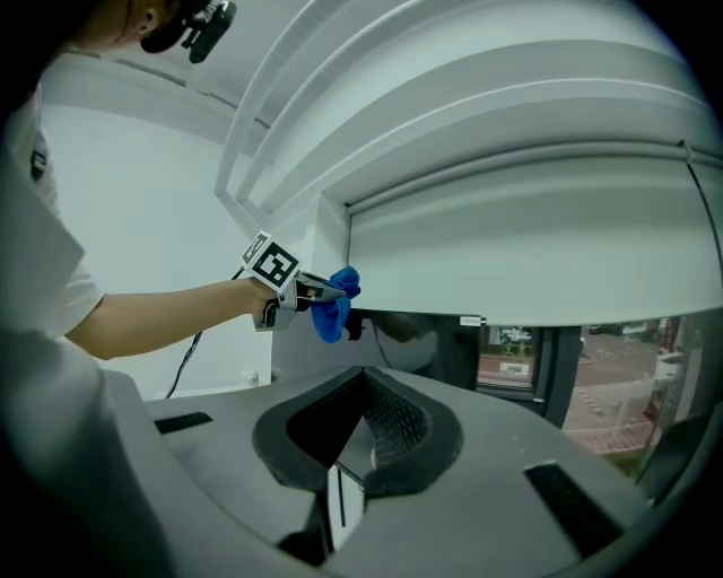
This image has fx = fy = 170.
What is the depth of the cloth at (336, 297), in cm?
34.4
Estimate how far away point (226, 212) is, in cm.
112.4
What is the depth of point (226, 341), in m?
1.028
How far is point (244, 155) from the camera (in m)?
1.261
